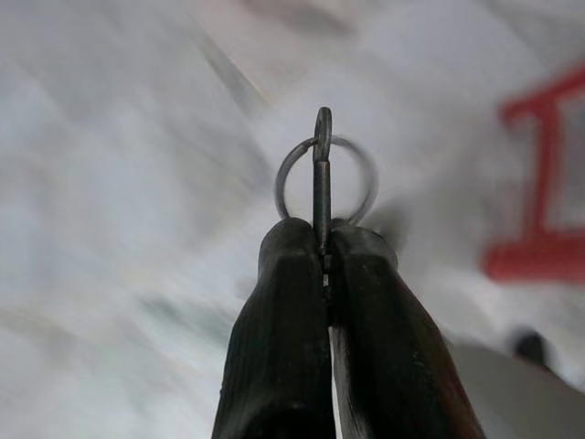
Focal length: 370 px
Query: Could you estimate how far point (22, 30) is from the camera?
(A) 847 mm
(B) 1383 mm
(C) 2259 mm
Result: (A)
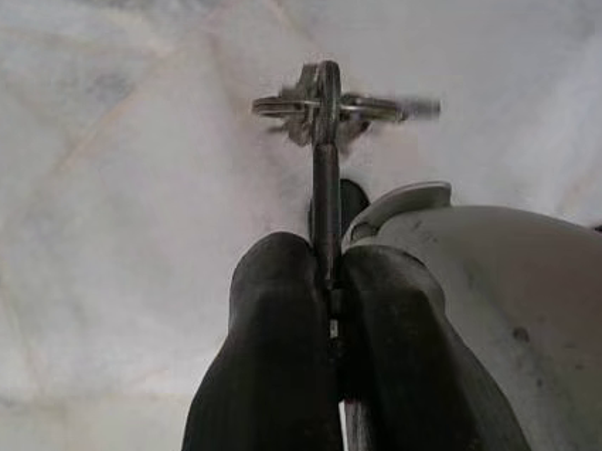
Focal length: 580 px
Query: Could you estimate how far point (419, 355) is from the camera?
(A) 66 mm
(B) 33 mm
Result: (A)
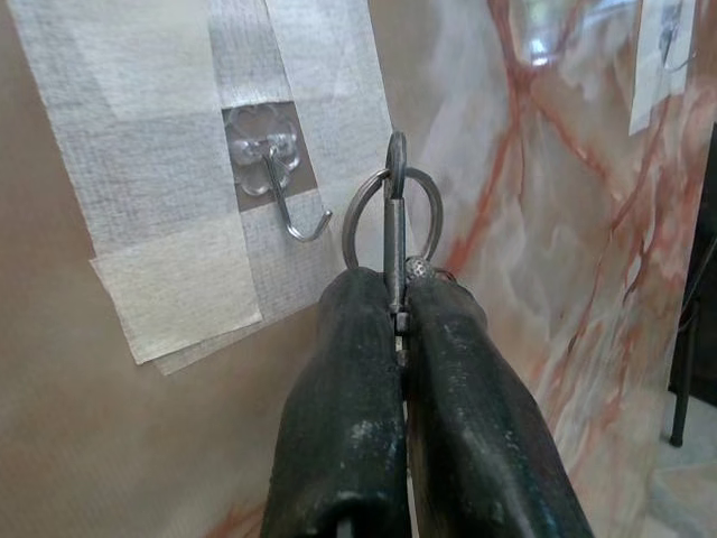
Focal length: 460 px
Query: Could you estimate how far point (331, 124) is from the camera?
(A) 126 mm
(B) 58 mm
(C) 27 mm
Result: (A)
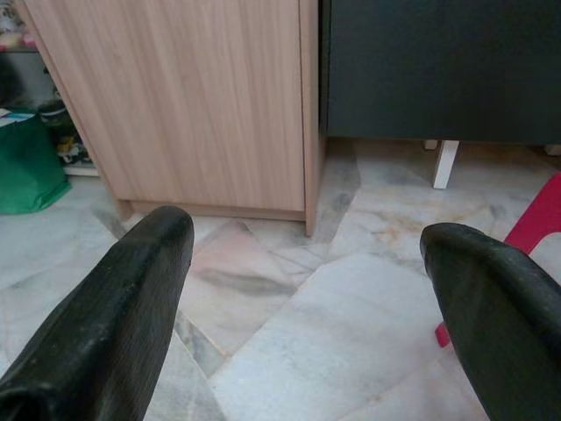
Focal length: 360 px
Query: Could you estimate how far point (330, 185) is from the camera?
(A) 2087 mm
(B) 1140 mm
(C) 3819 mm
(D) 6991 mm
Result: (B)
